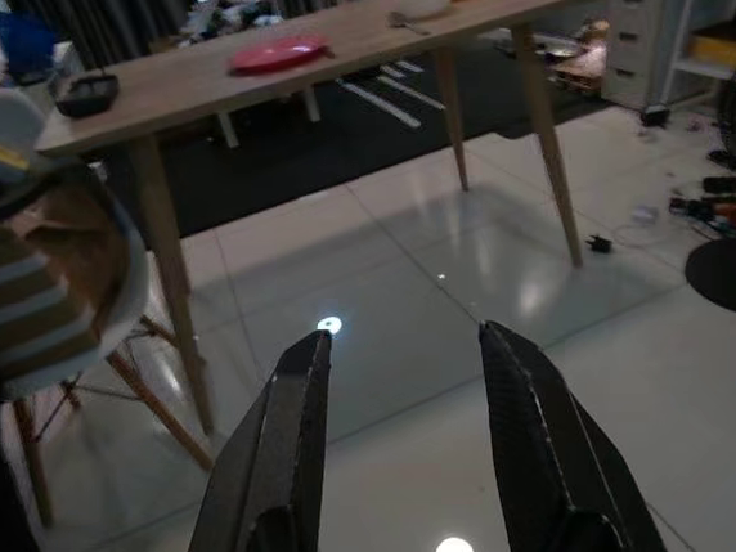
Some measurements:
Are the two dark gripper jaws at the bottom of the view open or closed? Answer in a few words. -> Open, with a gap between
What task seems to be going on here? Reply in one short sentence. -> No clear task is under way, as the gripper is empty and pointing over the floor near a table.
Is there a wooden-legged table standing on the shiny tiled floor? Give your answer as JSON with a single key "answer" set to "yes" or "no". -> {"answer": "yes"}
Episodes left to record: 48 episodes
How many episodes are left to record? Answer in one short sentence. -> There are 48 episodes left to record.
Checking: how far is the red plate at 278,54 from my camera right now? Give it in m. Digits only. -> 0.985
